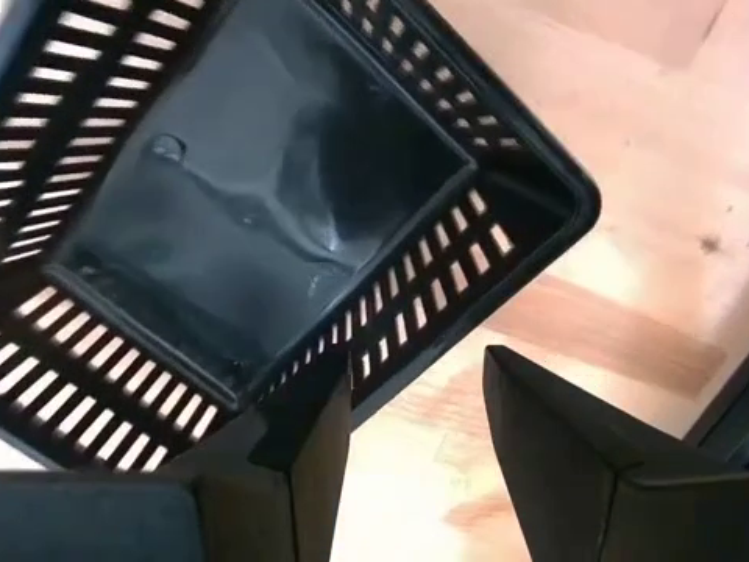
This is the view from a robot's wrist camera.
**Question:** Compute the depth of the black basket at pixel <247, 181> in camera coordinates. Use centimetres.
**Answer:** The camera is 17.1 cm from the black basket at pixel <247, 181>.

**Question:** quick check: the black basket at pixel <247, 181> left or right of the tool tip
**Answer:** Hmm, left.

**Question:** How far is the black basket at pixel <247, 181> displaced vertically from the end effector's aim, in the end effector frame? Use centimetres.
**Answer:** Estimate: 3.0 cm up.

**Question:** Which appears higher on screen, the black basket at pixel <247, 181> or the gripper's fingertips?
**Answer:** The black basket at pixel <247, 181> is higher in the image.

